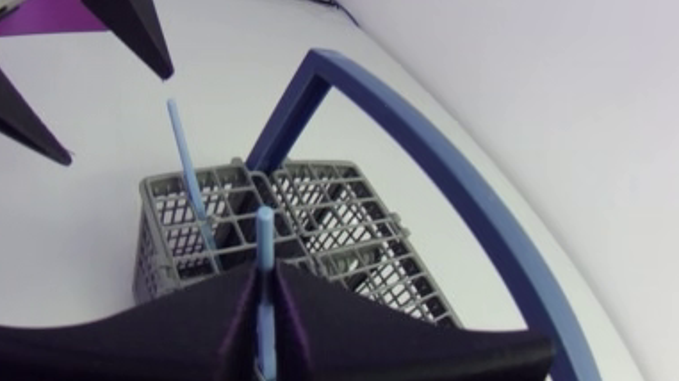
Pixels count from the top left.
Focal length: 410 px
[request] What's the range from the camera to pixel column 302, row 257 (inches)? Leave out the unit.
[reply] 8.1
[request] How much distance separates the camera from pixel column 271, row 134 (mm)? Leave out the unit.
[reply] 210
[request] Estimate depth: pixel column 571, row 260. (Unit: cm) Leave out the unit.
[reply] 61.1
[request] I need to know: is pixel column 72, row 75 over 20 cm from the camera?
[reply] yes
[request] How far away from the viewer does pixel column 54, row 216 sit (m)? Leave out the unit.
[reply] 0.265
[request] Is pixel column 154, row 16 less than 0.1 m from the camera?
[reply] no
